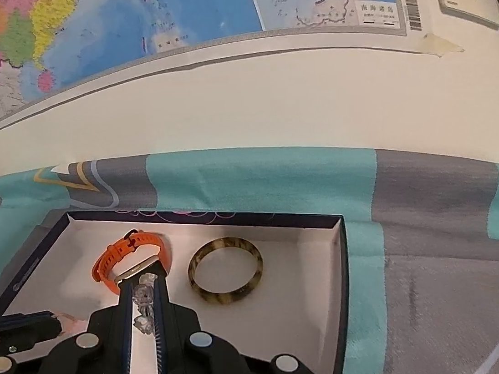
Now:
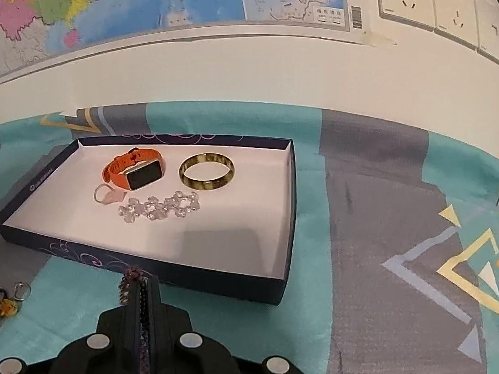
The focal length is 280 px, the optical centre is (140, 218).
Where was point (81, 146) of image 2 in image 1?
[72, 220]
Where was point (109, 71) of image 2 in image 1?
[96, 117]
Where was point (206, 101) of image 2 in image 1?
[221, 149]
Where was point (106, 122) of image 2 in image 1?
[102, 180]
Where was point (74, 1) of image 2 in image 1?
[38, 35]
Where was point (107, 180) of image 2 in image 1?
[99, 281]
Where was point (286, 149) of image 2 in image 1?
[333, 229]
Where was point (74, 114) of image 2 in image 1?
[66, 170]
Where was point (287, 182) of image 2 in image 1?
[335, 283]
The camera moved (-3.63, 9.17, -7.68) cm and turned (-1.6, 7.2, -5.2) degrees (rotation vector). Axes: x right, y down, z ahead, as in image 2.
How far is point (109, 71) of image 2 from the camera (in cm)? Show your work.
In image 1: (96, 117)
Lens distortion: too large to triangulate
Depth ~ 40.5 cm
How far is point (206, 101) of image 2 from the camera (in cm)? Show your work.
In image 1: (221, 149)
Lens distortion: too large to triangulate
Depth ~ 36.5 cm
